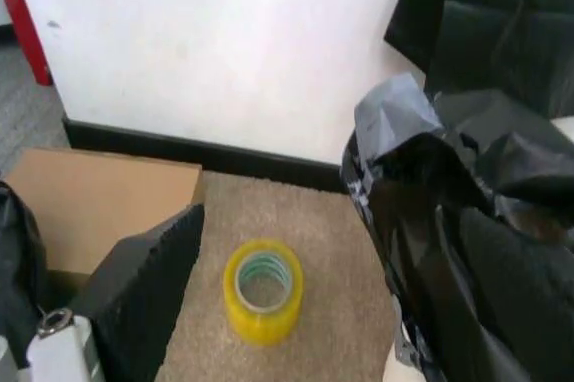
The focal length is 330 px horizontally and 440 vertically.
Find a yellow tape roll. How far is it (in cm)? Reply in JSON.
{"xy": [262, 326], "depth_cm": 46.6}
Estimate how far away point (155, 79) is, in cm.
56.8
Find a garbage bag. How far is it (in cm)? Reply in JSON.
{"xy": [462, 196], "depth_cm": 24.7}
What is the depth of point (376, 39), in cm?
50.7
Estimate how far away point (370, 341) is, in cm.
51.3
